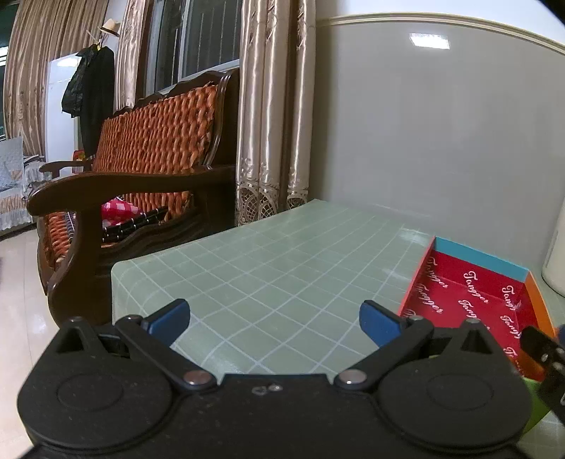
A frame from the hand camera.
### Using depth, how far is pixel (x=99, y=49) from pixel (x=361, y=286)? Write numbers in words.
Two thousand four hundred fifty-two millimetres

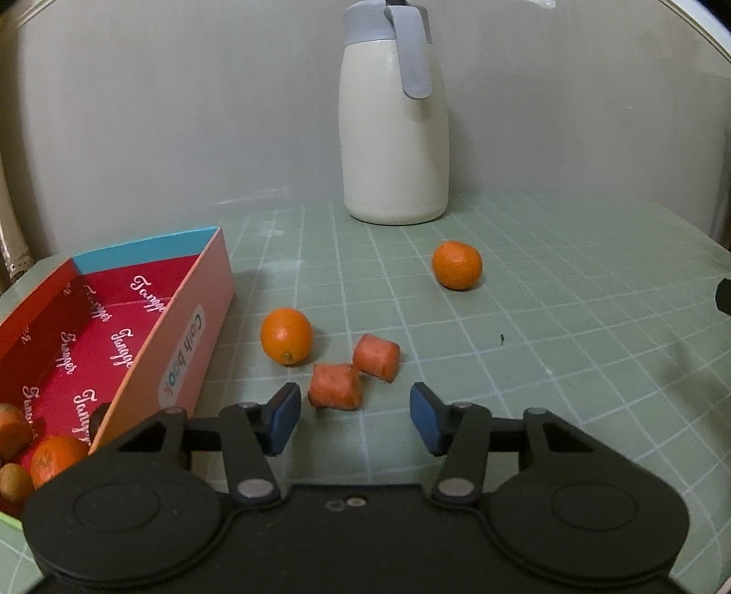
### Using depth, how far is pixel (x=435, y=183) from pixel (x=454, y=313)? Write numbers in words.
One hundred ninety-three millimetres

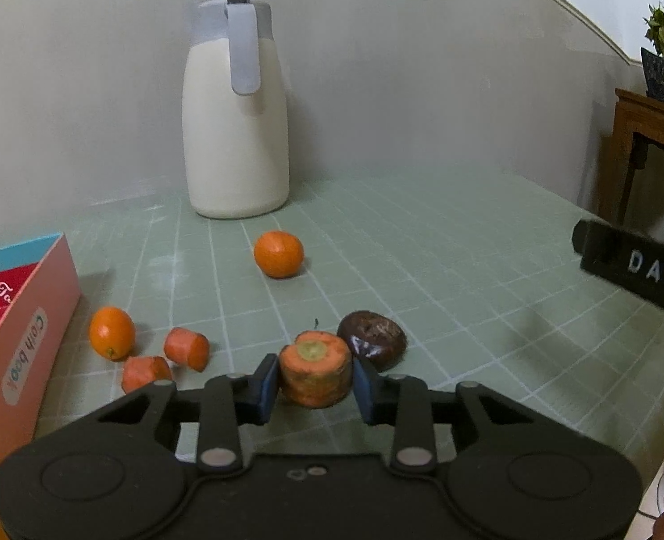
### Using depth, how far is pixel (x=448, y=275) from pixel (x=545, y=69)? Write numbers in words.
Seven hundred forty-eight millimetres

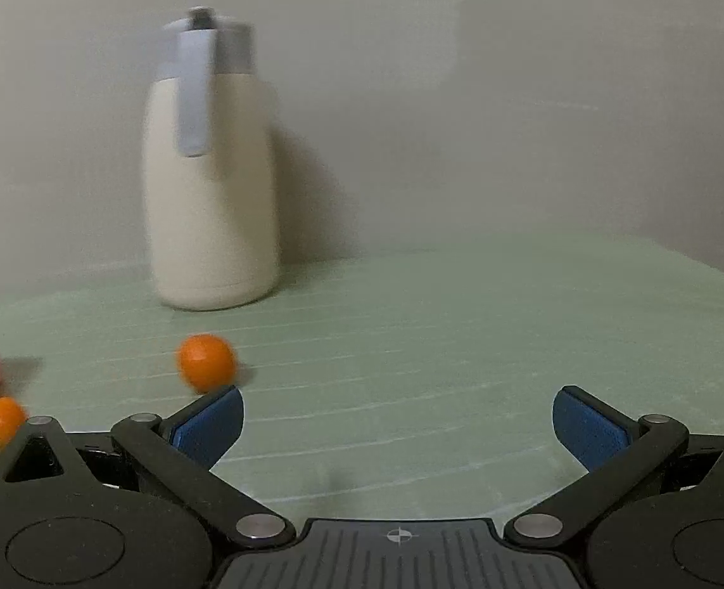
### Using depth, how far is pixel (x=503, y=111) from pixel (x=168, y=189)? Write numbers in words.
Four hundred twenty-six millimetres

